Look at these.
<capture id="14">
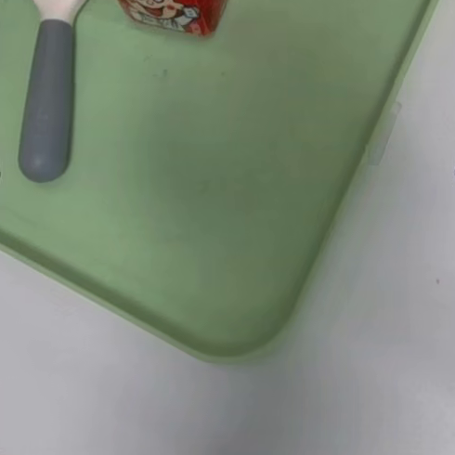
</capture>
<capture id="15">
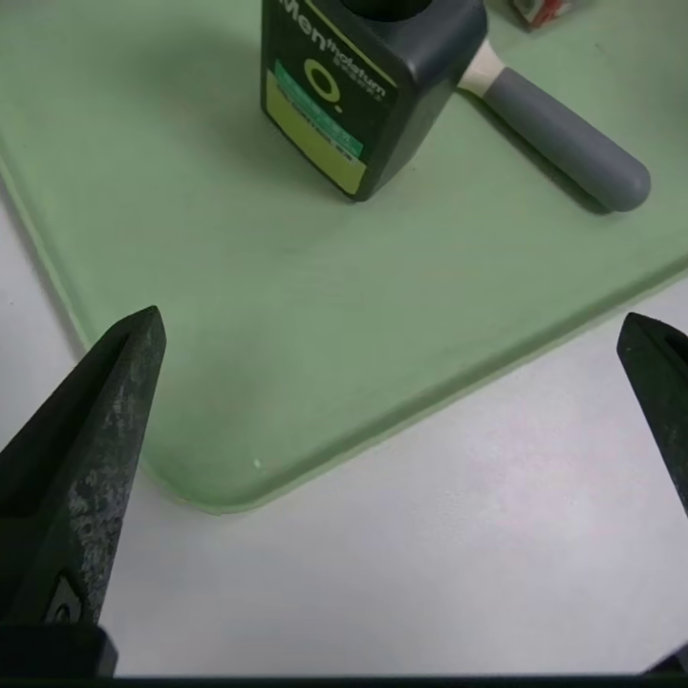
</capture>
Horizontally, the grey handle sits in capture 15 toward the right.
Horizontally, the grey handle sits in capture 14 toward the left.
